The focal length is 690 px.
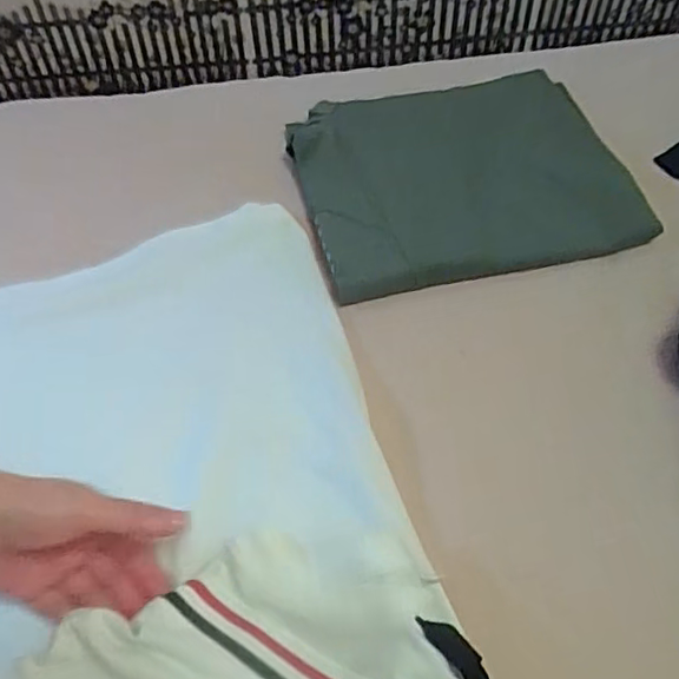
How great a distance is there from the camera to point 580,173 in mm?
550

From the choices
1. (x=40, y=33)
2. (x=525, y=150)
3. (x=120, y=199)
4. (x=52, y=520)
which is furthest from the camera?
(x=40, y=33)

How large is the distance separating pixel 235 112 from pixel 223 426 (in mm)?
399

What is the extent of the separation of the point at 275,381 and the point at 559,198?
0.263m

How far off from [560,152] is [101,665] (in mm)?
487

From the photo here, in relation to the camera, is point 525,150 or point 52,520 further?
point 525,150

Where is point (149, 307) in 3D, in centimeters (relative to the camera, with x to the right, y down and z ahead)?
(-15.3, -2.6, 55.5)

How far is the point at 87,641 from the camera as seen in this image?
14.58 inches

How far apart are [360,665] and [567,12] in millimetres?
1191

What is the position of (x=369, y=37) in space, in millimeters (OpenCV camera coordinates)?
(53, -536, 1233)

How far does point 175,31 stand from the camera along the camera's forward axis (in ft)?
3.883

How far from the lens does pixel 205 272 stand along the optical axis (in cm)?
55.4

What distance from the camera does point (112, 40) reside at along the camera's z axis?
1.195 meters

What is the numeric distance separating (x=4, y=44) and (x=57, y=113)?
1.771ft

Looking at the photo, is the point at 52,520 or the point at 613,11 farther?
the point at 613,11

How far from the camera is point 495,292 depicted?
0.541m

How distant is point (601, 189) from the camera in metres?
0.538

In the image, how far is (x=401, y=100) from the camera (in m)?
0.644

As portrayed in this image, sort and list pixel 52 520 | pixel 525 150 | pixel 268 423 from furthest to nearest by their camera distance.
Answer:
pixel 525 150, pixel 268 423, pixel 52 520

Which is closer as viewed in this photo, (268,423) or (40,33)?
(268,423)

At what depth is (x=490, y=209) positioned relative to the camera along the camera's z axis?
0.555 m

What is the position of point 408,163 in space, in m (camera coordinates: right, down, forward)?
(0.058, -0.148, 0.583)

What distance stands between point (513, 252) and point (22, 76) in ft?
3.451
